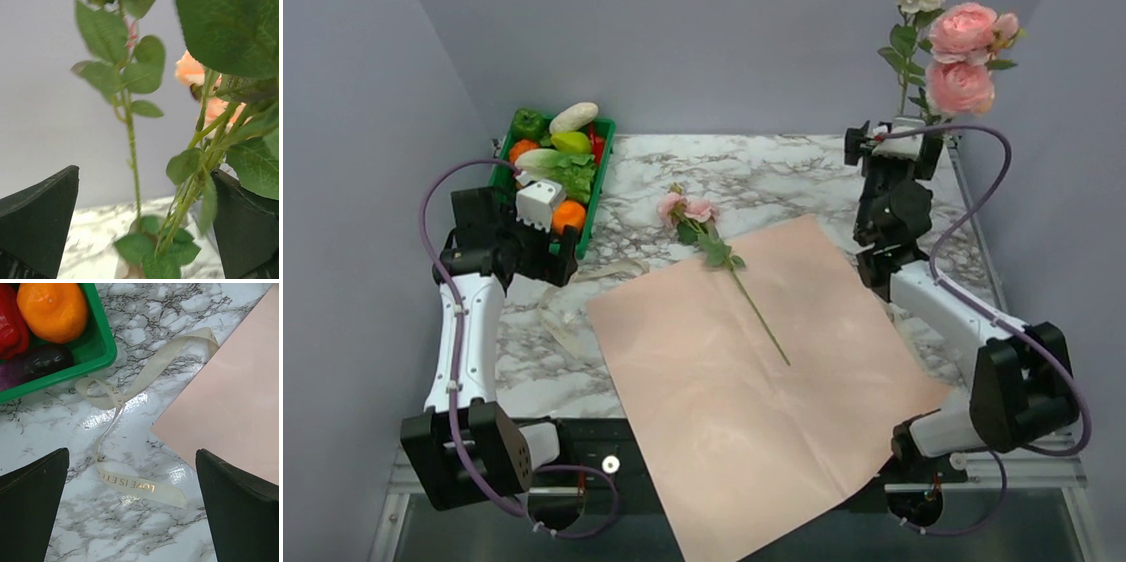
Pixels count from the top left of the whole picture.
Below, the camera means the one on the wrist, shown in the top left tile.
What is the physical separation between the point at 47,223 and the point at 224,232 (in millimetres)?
83

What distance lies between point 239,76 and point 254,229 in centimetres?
5.5

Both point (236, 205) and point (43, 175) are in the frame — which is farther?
point (43, 175)

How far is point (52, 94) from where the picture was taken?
42.9cm

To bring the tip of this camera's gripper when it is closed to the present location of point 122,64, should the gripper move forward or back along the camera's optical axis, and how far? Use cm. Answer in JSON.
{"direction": "forward", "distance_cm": 5.4}

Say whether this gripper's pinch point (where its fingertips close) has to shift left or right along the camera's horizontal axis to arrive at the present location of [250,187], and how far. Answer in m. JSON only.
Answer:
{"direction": "right", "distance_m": 0.048}

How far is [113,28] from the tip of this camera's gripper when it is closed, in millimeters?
124

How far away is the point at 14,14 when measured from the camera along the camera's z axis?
358 mm

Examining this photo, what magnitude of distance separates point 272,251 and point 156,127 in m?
0.480

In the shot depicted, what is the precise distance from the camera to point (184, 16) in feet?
0.245

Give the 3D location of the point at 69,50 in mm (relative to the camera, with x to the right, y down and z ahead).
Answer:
(-122, -156, 402)

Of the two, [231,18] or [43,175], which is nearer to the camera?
[231,18]

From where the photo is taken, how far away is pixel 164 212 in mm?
608

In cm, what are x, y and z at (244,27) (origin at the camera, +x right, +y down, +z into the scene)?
(3.5, -3.7, 7.3)

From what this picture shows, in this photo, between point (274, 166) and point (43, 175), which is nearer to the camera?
point (274, 166)

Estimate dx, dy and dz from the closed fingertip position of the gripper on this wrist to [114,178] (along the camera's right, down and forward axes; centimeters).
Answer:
(-6.4, 7.8, 42.5)

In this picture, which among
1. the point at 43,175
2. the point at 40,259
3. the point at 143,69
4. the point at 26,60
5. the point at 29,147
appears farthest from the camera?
the point at 43,175

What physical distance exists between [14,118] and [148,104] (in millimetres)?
322

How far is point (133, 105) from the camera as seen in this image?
0.215 metres

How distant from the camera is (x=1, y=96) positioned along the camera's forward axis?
40.4 cm

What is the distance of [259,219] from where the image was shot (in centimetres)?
7.3

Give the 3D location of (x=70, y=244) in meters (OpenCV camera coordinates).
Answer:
(-0.147, 0.225, 0.490)

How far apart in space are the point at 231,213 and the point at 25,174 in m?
0.485

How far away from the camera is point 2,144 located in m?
0.445

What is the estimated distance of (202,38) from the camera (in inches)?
3.07

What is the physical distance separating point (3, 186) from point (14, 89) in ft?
0.707

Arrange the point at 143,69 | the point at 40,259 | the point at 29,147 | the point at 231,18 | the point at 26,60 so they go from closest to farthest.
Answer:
the point at 231,18 < the point at 40,259 < the point at 143,69 < the point at 26,60 < the point at 29,147
